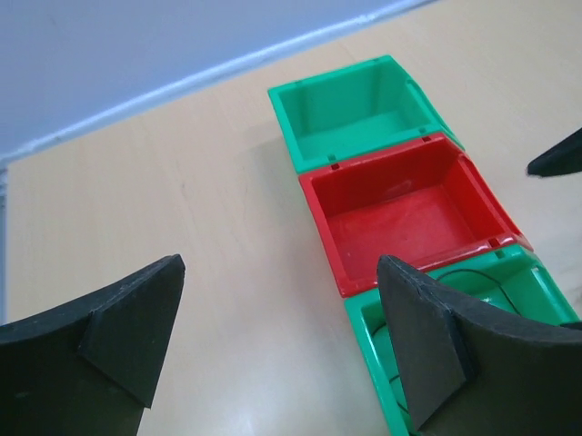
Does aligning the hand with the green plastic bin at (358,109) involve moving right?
Yep
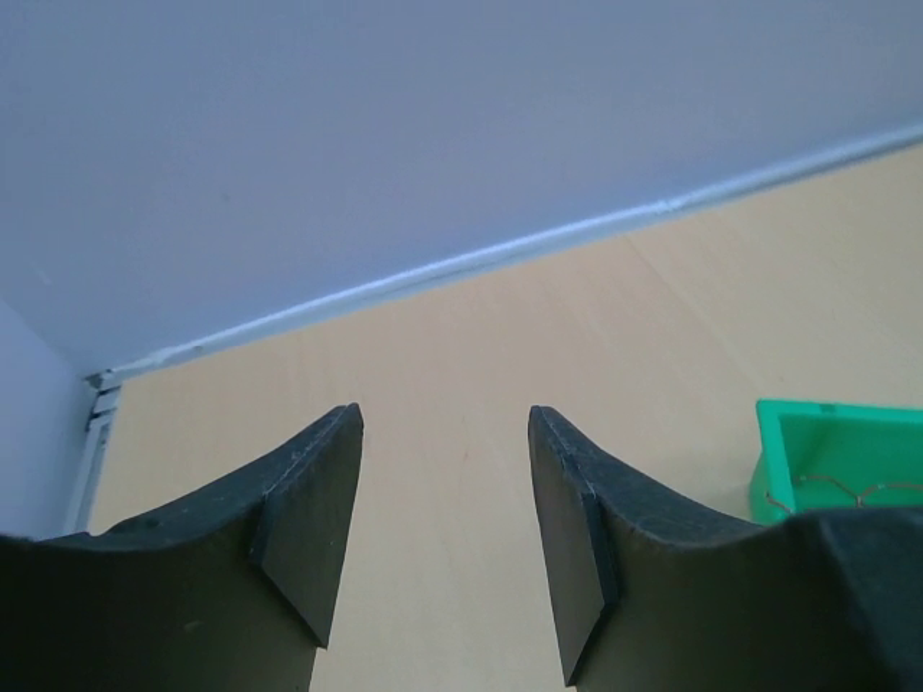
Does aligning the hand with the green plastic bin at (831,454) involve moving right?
Yep
